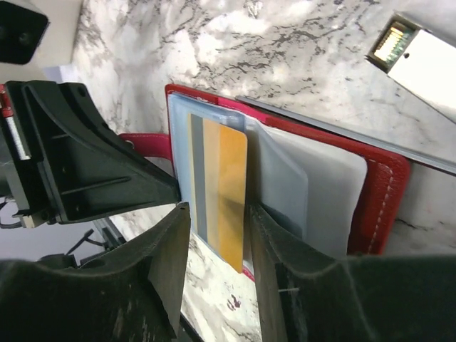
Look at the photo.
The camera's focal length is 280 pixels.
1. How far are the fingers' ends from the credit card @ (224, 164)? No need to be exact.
1 inch
